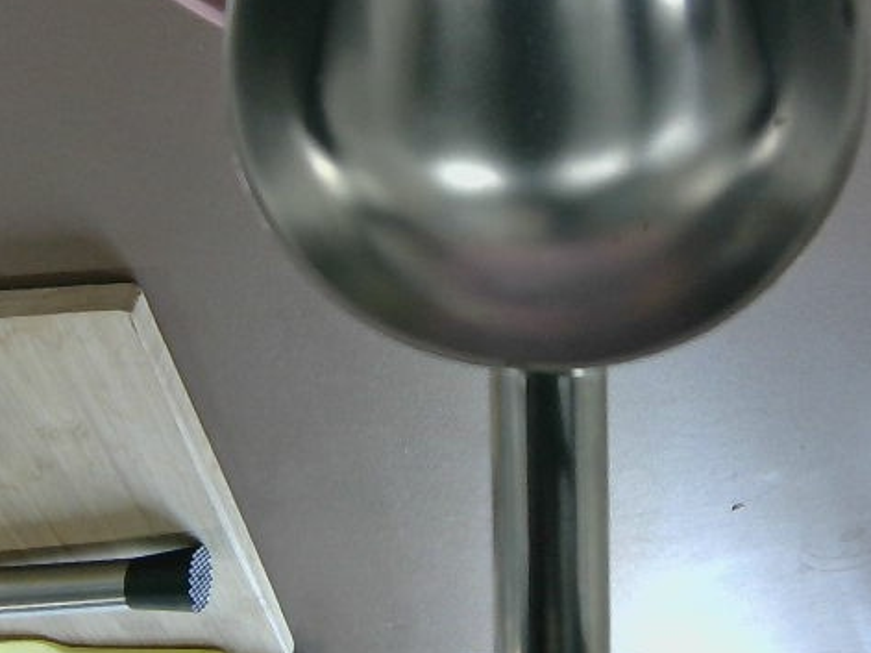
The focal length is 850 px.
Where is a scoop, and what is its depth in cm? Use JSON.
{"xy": [548, 47], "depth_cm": 9.3}
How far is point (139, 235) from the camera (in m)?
0.323
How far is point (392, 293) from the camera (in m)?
0.109
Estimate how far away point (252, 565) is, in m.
0.466
